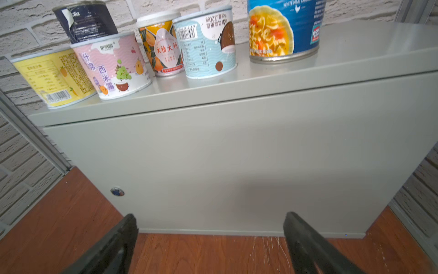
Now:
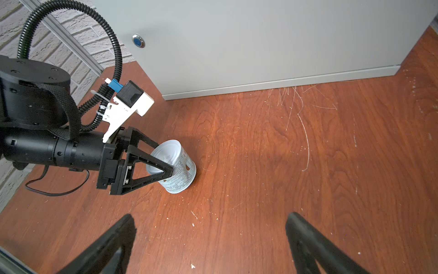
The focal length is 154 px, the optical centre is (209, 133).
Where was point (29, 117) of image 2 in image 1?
moved
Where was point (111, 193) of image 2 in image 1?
out of view
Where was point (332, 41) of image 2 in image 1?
[307, 214]
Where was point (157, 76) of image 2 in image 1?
hidden
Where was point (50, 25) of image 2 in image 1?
[22, 128]
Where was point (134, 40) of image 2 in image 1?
[112, 191]
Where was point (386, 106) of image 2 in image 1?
out of view
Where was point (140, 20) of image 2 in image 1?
[124, 180]
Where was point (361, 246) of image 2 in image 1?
out of view
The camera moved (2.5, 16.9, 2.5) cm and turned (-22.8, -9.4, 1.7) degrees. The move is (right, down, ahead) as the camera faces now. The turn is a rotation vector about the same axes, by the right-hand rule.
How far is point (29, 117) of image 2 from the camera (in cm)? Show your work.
Match in image 1: it moved, so can't triangulate
Depth by eye ≈ 16.5 cm
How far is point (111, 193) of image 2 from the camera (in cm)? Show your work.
Match in image 1: out of view, so can't triangulate
Depth by eye ≈ 21.1 cm
